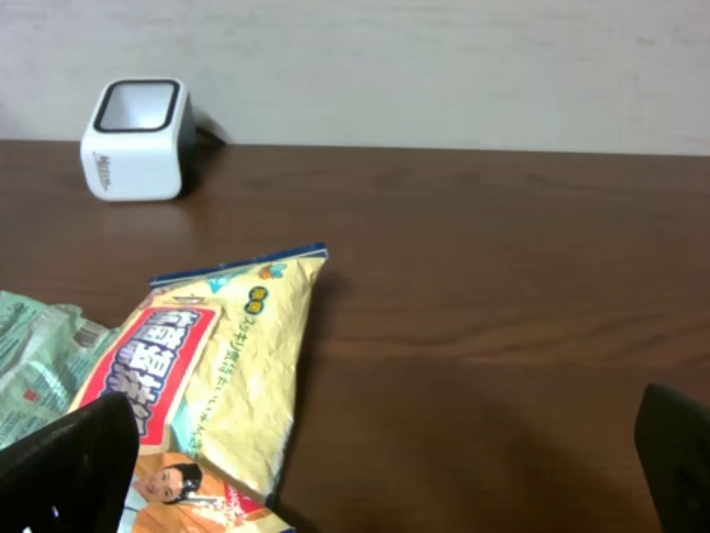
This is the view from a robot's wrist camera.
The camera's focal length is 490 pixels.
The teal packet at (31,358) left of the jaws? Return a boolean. True
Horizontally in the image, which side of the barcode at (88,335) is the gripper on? Right.
